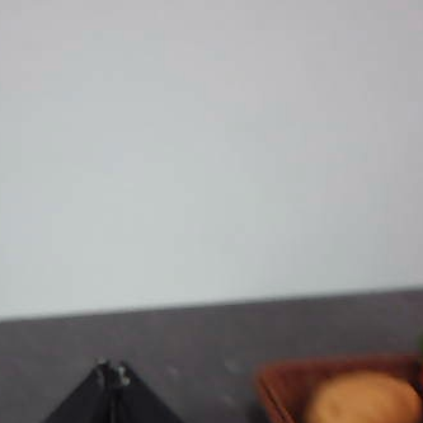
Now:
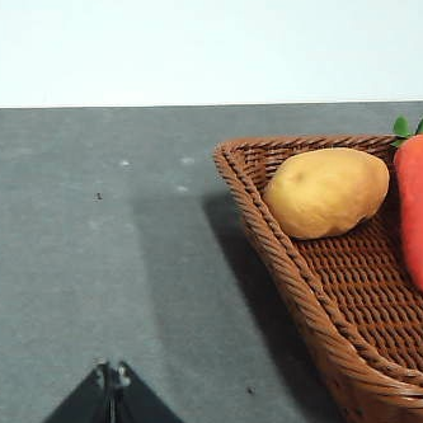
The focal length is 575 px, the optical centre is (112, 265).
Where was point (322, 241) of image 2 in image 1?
out of view
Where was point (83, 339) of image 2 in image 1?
out of view
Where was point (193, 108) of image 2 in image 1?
[235, 306]
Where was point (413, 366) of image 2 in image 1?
out of view
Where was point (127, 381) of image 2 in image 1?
on the gripper
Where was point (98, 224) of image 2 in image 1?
out of view
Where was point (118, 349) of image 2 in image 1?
out of view
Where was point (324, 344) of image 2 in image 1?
out of view
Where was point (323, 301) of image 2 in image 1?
out of view
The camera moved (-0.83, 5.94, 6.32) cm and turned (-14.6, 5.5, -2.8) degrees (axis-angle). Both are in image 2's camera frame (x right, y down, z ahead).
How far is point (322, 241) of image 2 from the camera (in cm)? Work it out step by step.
Same point in image 1: out of view, so can't triangulate
Depth by eye ≈ 41.4 cm
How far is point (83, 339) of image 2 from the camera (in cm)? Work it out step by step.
Same point in image 1: out of view, so can't triangulate
Depth by eye ≈ 33.9 cm
